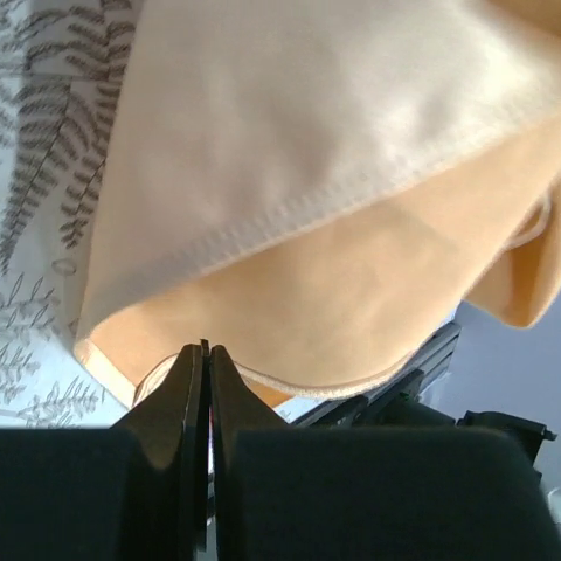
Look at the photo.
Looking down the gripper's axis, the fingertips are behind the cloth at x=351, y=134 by 2 cm.
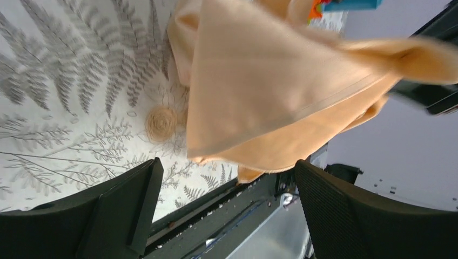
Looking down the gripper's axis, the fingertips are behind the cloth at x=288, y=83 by 2 cm.
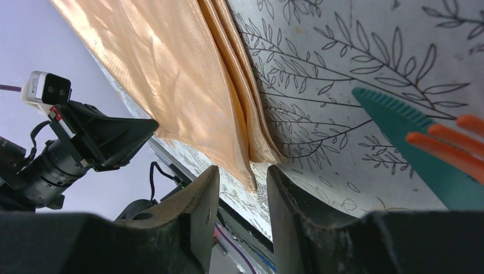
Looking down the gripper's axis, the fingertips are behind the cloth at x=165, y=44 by 7 cm.
